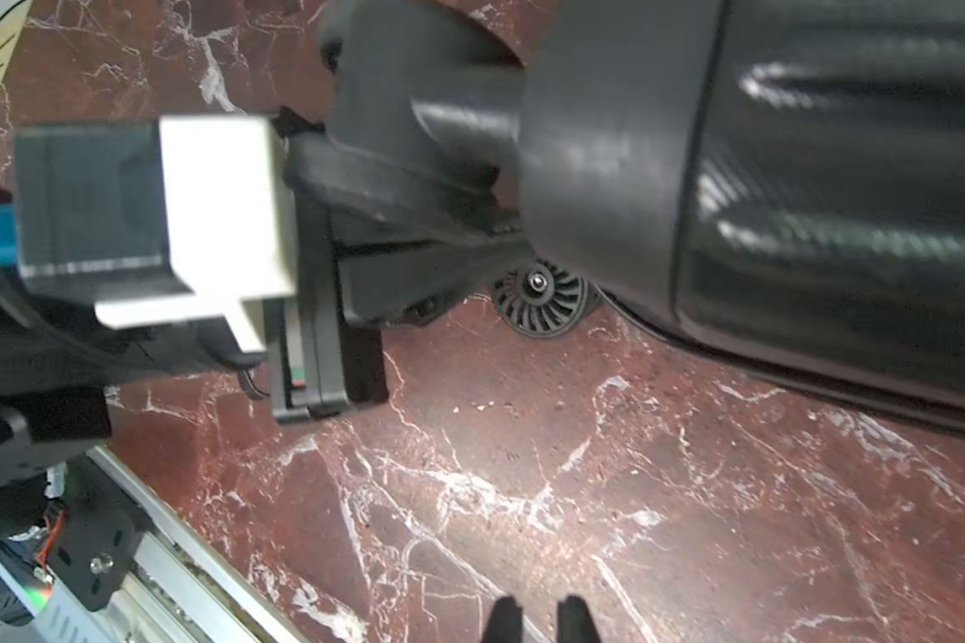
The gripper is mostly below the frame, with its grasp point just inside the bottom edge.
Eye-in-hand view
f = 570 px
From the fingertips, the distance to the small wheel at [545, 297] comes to 8.4 in.
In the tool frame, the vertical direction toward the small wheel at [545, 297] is down.
